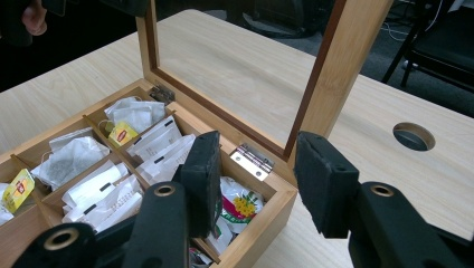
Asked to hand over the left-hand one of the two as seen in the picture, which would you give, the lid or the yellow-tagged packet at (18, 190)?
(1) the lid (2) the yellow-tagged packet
(2)

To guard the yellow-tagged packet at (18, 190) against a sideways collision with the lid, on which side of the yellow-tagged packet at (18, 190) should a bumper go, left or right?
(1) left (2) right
(2)

